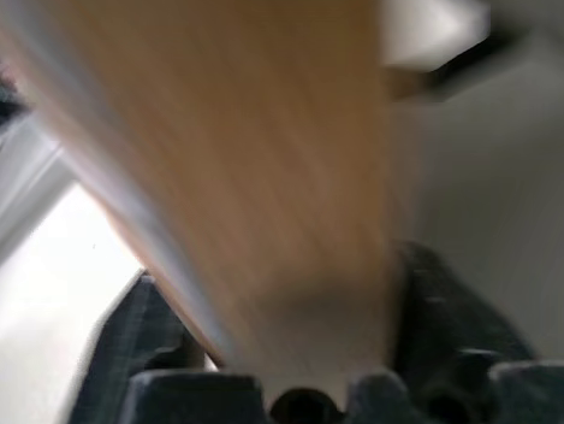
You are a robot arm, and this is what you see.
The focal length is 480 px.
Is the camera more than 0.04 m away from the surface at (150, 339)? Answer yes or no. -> yes
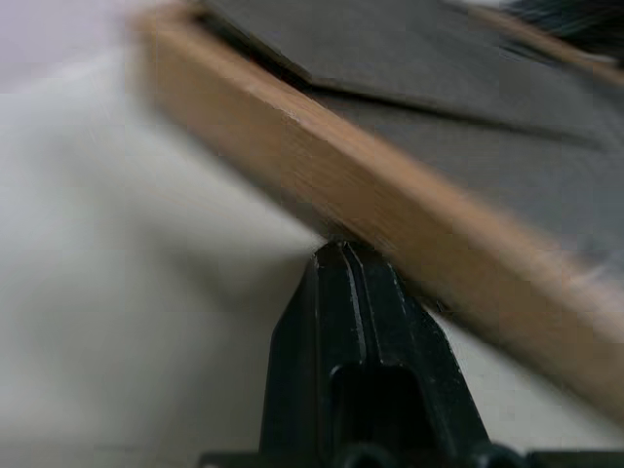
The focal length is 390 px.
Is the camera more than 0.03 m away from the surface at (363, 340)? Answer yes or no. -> yes
